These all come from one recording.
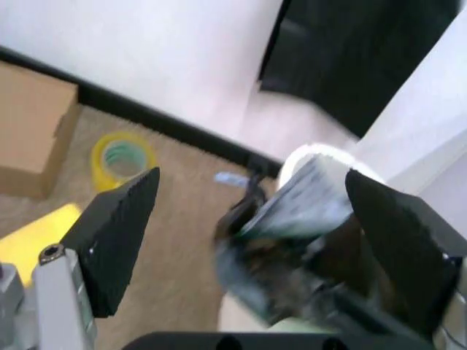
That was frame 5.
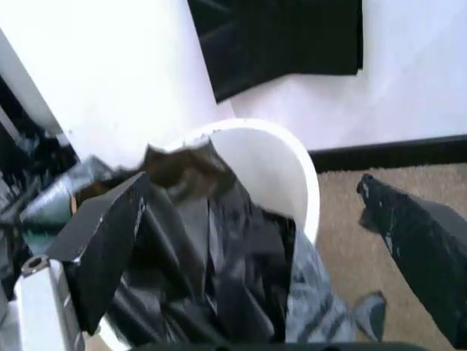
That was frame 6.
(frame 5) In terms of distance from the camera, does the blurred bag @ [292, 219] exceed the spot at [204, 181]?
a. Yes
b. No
b
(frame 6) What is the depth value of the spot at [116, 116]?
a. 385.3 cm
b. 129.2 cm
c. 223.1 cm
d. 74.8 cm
d
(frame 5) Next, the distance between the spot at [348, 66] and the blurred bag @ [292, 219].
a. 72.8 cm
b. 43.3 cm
b
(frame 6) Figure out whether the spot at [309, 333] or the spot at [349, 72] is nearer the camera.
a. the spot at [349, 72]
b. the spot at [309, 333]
b
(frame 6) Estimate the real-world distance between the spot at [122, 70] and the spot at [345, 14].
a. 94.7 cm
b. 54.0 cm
b
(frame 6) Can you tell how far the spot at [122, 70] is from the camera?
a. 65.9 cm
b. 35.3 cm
a
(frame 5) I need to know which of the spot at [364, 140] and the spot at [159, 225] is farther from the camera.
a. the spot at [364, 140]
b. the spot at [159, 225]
a
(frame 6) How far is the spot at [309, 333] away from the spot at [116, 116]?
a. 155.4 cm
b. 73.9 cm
b
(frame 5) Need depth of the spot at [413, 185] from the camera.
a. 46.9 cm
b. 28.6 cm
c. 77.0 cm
c
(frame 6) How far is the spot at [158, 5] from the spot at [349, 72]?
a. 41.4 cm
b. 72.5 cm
a
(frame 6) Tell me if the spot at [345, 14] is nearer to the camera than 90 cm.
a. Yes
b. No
a
